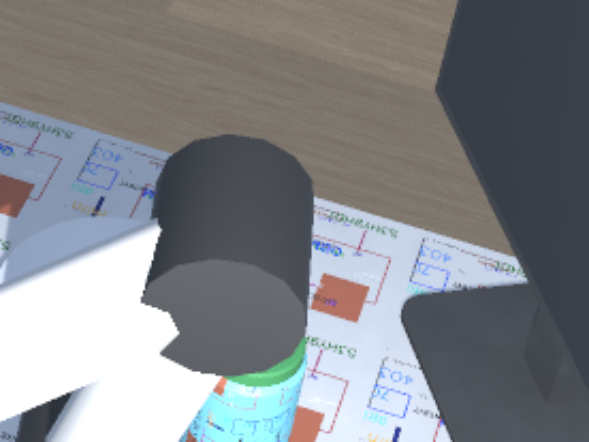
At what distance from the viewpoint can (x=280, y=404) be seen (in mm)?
1472

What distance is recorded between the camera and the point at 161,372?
1.201 m

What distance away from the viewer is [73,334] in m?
1.130

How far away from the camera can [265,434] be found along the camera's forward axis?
1490 mm

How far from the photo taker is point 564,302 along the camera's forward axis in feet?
5.187

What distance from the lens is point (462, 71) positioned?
174.0 centimetres
